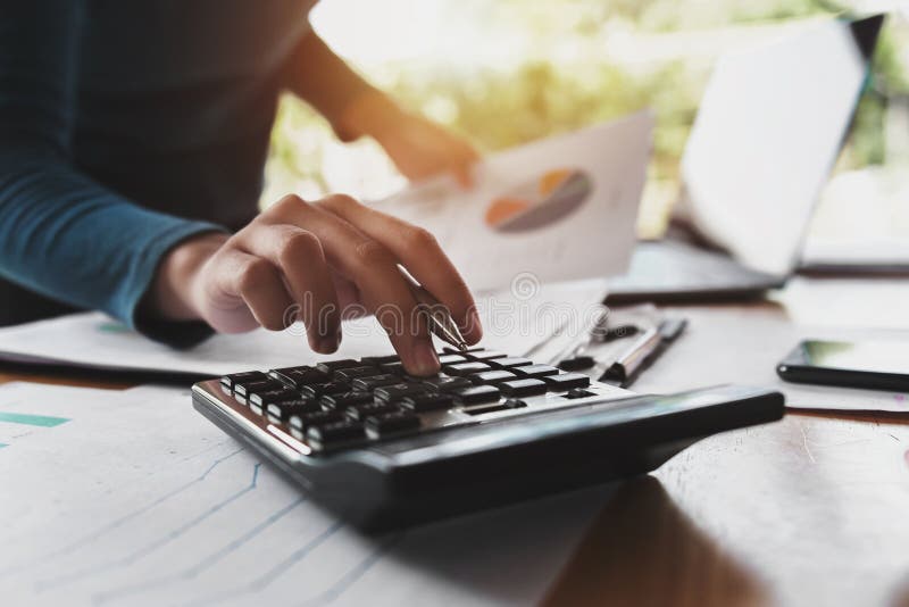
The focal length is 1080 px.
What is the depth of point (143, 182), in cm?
76.4
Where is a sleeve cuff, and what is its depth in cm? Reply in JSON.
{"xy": [146, 280], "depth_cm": 53.4}
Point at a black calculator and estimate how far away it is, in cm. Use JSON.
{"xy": [460, 430], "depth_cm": 36.5}
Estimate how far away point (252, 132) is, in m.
0.850
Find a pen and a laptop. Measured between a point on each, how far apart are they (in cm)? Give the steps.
Pen: pixel (435, 314), depth ≈ 44.1 cm
Laptop: pixel (755, 165), depth ≈ 74.4 cm
Difference across the image ≈ 23.6 cm
Depth difference = 74.4 − 44.1 = 30.3 cm
Total distance = √(difference across the image² + depth difference²) = √(23.6² + 30.3²) = 38.4 cm
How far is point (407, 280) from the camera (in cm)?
45.2
